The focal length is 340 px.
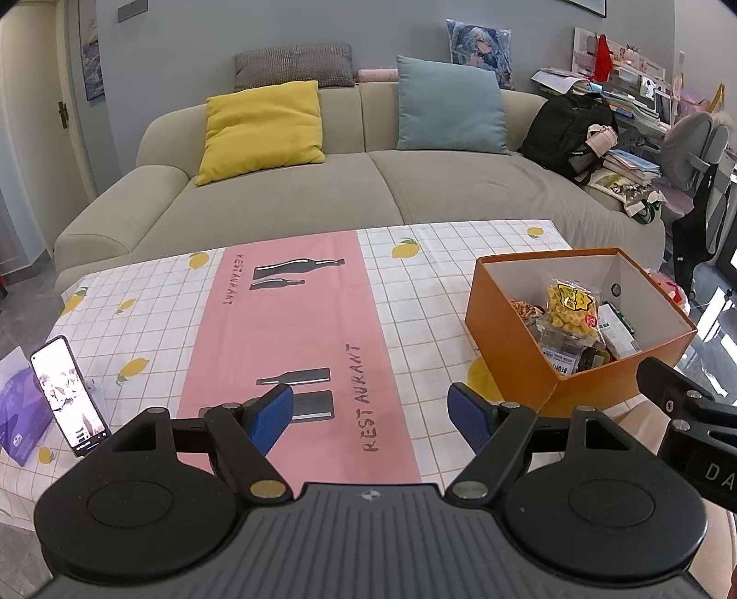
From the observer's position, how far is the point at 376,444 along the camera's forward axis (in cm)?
36.0

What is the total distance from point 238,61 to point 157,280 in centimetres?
111.1

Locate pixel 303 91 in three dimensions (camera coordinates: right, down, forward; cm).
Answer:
(-24.6, -79.9, 107.4)

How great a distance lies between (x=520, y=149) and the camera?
1280mm

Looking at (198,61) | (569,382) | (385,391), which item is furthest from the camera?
(198,61)

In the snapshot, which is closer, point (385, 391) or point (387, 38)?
point (385, 391)

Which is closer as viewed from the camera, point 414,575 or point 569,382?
point 414,575

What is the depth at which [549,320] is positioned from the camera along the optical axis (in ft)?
1.36

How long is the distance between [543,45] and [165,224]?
1856 millimetres

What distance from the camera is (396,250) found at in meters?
0.67

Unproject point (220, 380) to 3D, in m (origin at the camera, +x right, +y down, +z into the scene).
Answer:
(-0.202, 0.099, 0.428)

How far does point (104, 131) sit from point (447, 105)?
8.393 feet

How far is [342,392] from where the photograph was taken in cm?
41.6

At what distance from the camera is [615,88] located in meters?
1.18

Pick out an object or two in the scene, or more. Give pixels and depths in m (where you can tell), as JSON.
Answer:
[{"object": "lit screen", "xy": [69, 396]}, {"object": "box", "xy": [511, 350], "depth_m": 0.367}, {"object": "purple packet", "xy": [19, 415]}]

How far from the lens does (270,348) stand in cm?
47.5

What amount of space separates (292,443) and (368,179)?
81.4 centimetres

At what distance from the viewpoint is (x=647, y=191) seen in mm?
865
